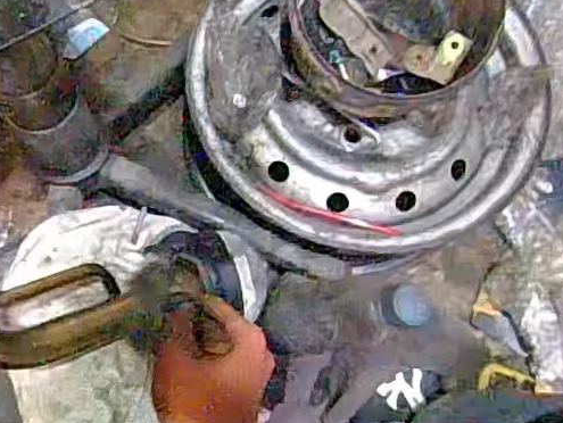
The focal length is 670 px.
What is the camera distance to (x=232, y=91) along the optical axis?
2.159ft

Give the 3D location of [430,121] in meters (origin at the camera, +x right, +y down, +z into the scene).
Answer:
(0.143, -0.089, 0.685)

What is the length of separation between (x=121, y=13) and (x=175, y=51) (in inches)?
3.43

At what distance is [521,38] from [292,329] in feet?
1.23

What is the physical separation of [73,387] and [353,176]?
1.073ft

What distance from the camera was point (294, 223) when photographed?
63.6cm

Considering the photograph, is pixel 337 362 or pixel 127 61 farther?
pixel 127 61

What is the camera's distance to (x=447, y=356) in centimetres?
73.0

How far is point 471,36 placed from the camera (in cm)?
67.3

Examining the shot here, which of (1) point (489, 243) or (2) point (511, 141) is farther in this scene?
(1) point (489, 243)

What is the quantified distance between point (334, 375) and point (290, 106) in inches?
10.97

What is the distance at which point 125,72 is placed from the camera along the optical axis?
2.654 ft

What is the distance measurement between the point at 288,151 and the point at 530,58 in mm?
258

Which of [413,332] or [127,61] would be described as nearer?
[413,332]

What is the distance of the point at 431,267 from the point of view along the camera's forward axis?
79.1 cm

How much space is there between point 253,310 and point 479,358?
0.28m

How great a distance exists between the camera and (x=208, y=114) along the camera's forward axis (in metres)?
0.65

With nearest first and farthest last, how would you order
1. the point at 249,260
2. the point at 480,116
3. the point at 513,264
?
the point at 249,260, the point at 480,116, the point at 513,264

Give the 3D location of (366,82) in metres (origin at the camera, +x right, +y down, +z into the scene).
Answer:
(0.080, -0.126, 0.670)

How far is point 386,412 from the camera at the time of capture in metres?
0.67

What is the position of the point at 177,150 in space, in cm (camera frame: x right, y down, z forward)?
(-12.4, -7.2, 77.9)

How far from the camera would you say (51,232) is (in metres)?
0.63

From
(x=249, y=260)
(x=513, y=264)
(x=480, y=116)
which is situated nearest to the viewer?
(x=249, y=260)
